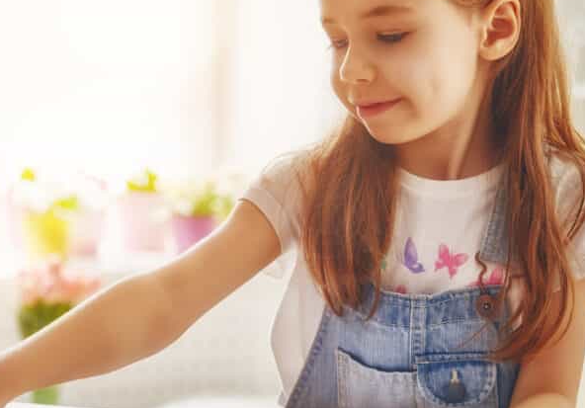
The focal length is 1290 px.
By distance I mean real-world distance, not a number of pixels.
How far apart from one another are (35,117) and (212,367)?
693 millimetres

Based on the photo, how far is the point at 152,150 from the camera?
10.4ft

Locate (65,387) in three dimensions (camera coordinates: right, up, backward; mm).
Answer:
(-450, -366, -2545)

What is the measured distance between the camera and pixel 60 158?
296 centimetres

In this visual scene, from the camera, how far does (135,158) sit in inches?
123

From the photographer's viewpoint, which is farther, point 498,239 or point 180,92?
point 180,92

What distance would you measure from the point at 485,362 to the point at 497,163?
0.73ft

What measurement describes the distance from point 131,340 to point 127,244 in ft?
5.63

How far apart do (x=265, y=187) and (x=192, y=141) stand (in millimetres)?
1882

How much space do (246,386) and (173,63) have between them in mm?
833

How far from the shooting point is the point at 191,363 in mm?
2818

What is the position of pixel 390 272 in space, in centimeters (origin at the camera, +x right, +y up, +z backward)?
(10, -7, -134)

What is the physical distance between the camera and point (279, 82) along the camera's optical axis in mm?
3125

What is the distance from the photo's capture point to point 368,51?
116 cm

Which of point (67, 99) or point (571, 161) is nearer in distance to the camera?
point (571, 161)

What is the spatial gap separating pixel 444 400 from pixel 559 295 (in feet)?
0.48

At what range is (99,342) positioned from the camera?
1143 mm

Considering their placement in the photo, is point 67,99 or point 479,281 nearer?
point 479,281

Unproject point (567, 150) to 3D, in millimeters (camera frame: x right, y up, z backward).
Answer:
(285, 55, -1361)

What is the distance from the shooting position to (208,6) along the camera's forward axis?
324 centimetres

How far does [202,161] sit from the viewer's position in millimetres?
3245
